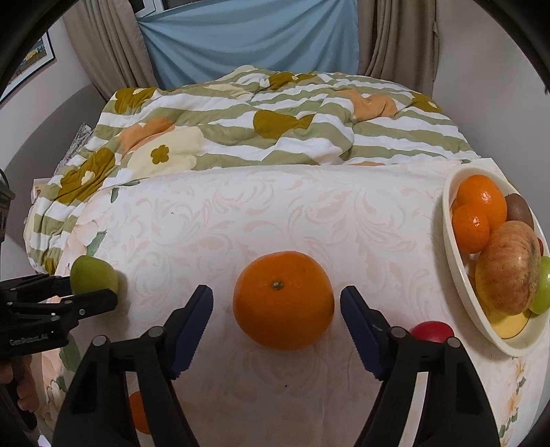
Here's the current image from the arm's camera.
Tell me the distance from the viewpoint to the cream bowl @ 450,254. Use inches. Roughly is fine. ~4 in
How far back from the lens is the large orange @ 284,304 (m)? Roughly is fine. ~0.10 m
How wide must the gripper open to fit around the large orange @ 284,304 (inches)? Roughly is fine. ~2 in
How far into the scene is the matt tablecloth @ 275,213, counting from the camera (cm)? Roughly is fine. ~18 cm
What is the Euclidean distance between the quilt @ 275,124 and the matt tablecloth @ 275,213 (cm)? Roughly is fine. ~44 cm
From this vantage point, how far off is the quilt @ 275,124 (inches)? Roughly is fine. ~21 in
